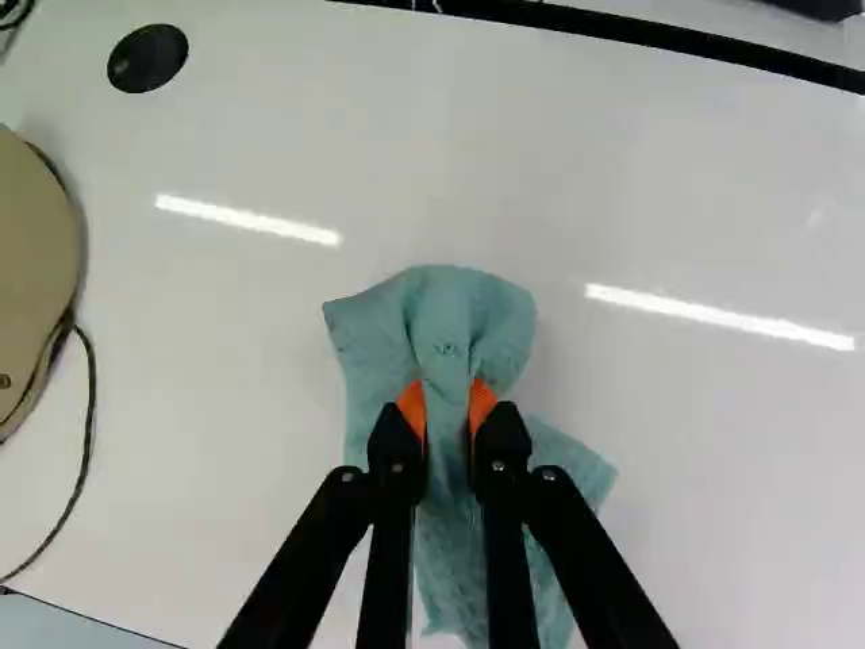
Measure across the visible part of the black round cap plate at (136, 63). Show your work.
True size ≈ 9.0 cm
Opposite edges: (108, 78), (186, 39)
Apparent size = √((186 − 108)² + (78 − 39)²) = 87 px
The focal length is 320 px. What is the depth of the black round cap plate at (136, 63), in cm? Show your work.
Depth = focal length × true size ÷ apparent size = 320 × 9.0 ÷ 87 = 33.1 cm
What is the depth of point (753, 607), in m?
0.23
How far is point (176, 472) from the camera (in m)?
0.25
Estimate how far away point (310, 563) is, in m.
0.09
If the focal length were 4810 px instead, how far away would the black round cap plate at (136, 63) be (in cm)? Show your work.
Depth = focal length × true size ÷ apparent size = 4810 × 9.0 ÷ 87 = 497.6 cm
